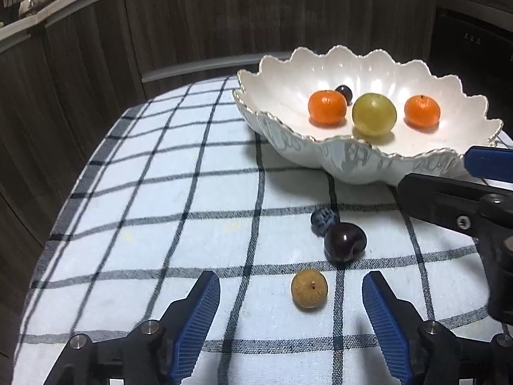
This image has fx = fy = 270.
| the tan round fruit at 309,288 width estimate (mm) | 21 |
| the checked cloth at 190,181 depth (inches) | 9.2 |
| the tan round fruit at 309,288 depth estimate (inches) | 5.6 |
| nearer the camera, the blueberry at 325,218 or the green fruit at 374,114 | blueberry |
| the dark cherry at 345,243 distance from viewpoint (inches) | 6.5 |
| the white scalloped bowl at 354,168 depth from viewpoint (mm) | 176 |
